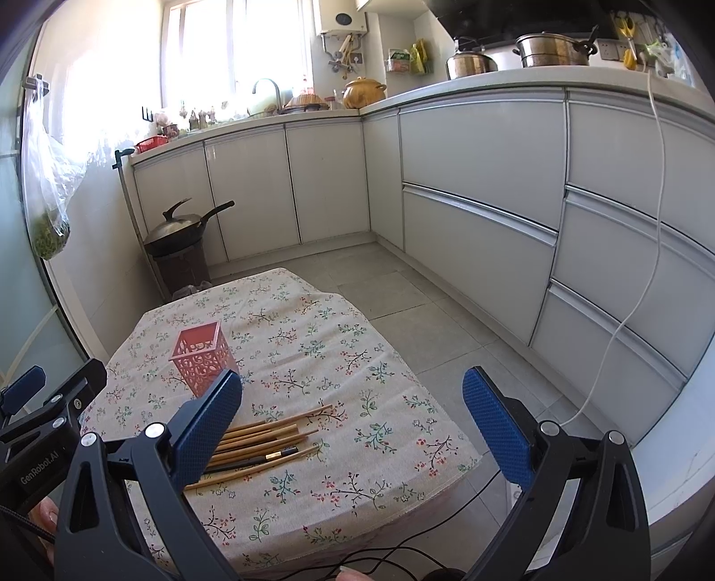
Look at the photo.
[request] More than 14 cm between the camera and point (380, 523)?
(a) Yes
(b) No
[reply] (a) Yes
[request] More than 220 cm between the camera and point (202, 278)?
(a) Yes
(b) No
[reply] (b) No
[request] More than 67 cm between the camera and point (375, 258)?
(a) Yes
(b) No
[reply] (a) Yes
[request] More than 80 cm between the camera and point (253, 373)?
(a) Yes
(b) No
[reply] (b) No
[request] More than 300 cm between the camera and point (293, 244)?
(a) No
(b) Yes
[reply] (a) No
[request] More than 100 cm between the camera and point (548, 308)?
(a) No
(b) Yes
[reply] (a) No
